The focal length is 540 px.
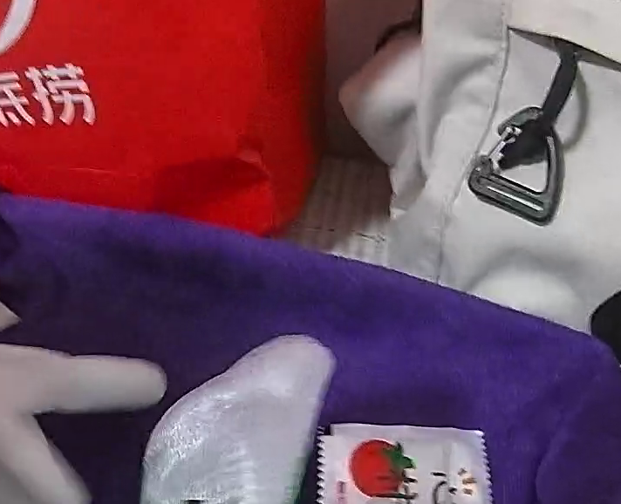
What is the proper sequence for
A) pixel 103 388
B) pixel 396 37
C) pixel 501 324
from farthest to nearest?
1. pixel 396 37
2. pixel 501 324
3. pixel 103 388

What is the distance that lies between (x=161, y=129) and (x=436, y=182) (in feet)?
0.343

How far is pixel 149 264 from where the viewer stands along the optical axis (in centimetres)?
22.3

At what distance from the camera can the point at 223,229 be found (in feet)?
0.698

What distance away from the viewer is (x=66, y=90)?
189mm

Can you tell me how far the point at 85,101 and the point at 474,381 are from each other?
0.181 meters

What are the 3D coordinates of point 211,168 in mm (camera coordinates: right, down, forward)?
(-38, -33, 207)

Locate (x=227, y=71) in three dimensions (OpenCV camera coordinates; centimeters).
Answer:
(-2.7, -6.3, 17.8)

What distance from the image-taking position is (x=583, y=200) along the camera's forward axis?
16.8cm

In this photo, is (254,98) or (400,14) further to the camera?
(400,14)

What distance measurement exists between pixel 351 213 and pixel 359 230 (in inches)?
0.55

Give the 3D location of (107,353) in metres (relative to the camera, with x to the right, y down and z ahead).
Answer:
(-0.083, 0.040, 0.208)

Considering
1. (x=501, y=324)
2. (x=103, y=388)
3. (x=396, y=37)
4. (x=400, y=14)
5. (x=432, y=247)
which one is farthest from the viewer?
(x=400, y=14)

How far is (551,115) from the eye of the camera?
171 mm

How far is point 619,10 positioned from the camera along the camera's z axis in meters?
0.149

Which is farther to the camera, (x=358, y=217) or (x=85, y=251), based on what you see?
(x=358, y=217)

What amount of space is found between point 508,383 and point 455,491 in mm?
45

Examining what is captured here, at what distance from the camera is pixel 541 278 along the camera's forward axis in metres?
0.185

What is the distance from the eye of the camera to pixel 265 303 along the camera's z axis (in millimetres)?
214

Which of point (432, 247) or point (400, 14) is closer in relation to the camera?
point (432, 247)

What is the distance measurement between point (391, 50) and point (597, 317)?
5.41 inches

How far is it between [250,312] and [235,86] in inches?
3.55

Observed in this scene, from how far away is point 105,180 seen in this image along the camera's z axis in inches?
8.63
